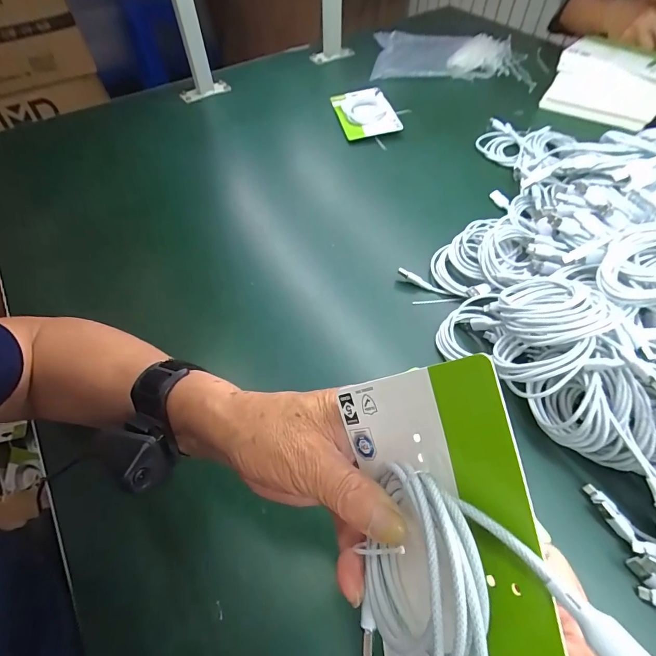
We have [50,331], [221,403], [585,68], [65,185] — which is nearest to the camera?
[221,403]

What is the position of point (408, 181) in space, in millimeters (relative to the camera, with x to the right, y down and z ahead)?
(146, -265, 688)

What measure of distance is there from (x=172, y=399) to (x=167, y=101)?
73.7 cm

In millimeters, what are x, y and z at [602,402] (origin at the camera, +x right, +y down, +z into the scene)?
(223, 61, 308)

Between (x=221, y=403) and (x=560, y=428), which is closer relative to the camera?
(x=221, y=403)

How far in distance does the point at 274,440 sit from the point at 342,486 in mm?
44

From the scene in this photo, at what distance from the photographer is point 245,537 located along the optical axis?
32.2cm

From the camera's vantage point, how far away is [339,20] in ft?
2.526

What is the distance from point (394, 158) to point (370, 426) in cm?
59.7

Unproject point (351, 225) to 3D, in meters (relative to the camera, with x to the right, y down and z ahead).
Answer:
(0.051, -0.221, 0.820)

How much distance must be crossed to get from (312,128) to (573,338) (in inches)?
25.29

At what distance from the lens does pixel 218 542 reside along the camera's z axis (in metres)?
0.318

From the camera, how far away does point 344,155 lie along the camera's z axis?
69.9 centimetres

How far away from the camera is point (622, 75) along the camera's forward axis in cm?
62.7

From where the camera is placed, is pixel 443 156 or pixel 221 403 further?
pixel 443 156

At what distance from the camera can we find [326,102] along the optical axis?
2.482ft

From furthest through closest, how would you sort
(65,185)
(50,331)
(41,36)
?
(41,36) → (65,185) → (50,331)

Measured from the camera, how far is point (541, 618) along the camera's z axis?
0.426 feet

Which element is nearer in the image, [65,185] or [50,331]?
[50,331]

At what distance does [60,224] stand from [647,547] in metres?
1.143

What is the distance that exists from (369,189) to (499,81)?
0.342 meters

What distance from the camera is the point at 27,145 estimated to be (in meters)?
0.775

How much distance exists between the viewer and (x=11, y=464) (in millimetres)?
794
